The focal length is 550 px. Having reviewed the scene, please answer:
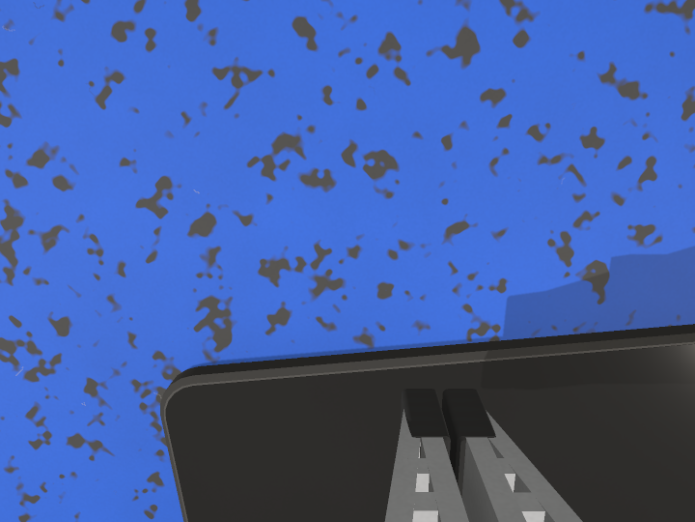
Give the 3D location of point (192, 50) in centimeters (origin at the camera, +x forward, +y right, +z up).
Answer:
(12.1, -3.4, 4.6)

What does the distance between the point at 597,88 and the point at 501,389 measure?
0.072 meters

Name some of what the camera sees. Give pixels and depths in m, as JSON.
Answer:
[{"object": "phone", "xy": [347, 425], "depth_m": 0.136}]

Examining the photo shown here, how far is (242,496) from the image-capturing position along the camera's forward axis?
142 mm

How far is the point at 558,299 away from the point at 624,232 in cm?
2.2

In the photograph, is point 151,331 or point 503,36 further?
point 151,331

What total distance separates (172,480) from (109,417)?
0.081 feet

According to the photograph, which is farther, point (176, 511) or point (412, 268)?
point (176, 511)

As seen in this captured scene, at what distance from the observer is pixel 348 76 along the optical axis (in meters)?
0.122

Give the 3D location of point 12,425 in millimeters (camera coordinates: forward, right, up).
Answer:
(148, -90, -44)

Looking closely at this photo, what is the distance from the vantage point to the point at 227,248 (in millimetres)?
133

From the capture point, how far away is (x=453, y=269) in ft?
0.437

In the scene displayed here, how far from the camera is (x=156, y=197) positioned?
130 millimetres

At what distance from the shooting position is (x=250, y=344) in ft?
0.459

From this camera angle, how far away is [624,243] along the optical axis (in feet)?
0.427

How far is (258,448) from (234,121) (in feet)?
0.263

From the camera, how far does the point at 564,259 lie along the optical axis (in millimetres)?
132
